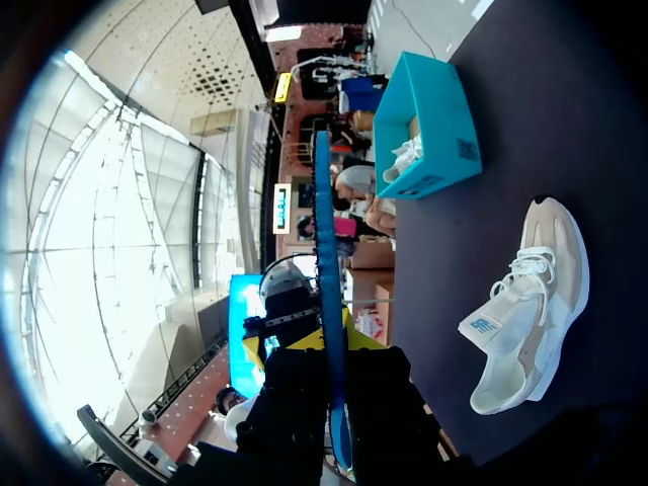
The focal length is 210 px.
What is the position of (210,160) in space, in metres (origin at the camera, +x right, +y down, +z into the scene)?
(-3.932, -2.726, 5.308)

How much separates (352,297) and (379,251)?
84.0cm

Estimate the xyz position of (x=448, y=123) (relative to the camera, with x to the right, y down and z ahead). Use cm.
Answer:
(21.2, -24.2, 31.8)

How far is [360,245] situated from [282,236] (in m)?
4.147

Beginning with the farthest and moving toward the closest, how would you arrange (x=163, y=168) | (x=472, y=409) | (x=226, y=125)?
1. (x=226, y=125)
2. (x=163, y=168)
3. (x=472, y=409)

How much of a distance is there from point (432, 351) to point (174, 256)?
5.932 metres

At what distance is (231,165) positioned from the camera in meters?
5.572

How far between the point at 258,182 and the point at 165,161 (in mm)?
3235

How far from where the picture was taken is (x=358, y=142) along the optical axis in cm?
466.4

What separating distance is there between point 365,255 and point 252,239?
415.7cm

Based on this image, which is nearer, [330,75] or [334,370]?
[334,370]

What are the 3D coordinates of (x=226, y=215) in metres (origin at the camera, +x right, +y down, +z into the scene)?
(-3.358, -1.020, 5.752)

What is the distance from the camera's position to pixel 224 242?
579.1cm

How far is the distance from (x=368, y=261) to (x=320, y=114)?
540.5 centimetres

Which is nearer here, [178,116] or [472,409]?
[472,409]

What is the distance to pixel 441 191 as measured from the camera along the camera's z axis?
0.505m

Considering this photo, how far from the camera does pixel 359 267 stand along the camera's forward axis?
3154mm

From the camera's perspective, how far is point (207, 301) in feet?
17.102

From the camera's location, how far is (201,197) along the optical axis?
532.5 centimetres

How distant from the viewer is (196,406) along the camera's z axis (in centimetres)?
201.2

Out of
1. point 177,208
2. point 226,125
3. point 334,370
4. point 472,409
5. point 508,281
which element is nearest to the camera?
point 334,370

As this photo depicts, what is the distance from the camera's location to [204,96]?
13.467 feet

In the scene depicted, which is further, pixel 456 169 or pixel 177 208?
pixel 177 208
